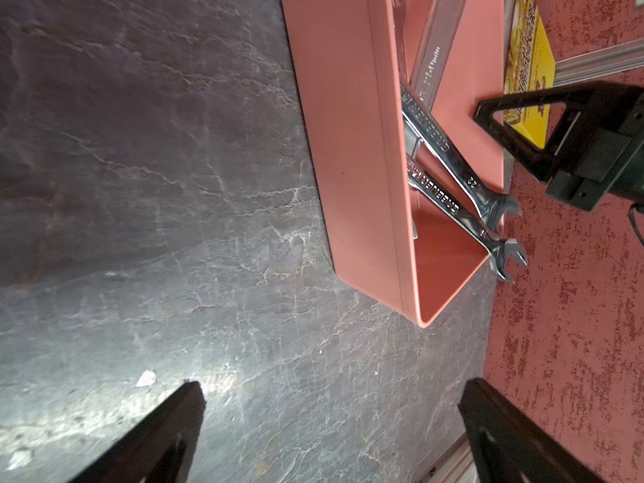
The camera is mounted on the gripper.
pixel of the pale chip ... (146,377)
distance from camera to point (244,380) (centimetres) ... 19.0
